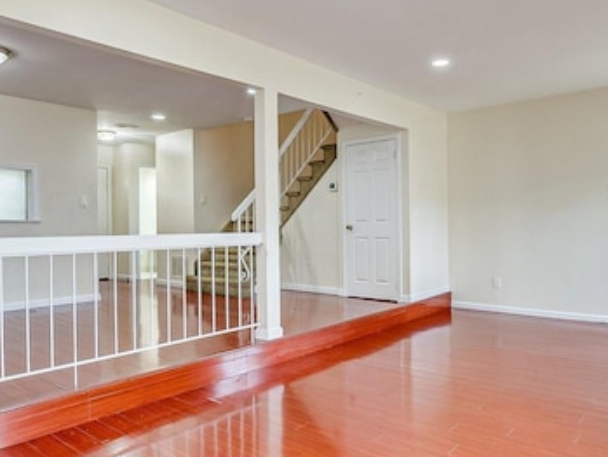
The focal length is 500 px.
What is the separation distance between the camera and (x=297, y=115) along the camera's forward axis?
7.91 metres

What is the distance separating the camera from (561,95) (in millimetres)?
5593

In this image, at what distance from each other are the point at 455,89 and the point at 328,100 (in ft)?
5.37

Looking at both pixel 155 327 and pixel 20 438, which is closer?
pixel 20 438

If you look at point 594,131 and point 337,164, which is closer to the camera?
point 594,131

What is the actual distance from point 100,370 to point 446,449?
2324 mm

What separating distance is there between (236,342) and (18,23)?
2.67 m

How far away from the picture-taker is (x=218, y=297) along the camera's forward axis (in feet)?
22.7

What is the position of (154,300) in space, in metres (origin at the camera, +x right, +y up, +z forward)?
(-1.90, -0.92, 6.56)

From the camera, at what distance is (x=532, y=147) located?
19.2 ft

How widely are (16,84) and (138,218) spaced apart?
429cm

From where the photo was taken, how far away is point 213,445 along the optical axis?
263cm

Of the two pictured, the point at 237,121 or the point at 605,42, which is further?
the point at 237,121

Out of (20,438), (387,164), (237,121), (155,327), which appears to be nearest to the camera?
(20,438)

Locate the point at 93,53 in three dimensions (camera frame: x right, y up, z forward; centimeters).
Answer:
(-181, 152, 444)

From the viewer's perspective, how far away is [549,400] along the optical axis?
10.2ft

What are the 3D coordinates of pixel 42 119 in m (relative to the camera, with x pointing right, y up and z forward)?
(-3.29, 1.39, 6.55)

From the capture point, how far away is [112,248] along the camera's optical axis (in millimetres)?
3232

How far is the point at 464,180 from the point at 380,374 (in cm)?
353

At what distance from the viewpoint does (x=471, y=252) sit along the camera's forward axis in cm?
639

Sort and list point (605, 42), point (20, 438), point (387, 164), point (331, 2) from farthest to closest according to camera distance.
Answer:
point (387, 164) > point (605, 42) > point (331, 2) > point (20, 438)

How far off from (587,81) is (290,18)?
136 inches

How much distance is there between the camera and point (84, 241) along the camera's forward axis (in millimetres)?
3154
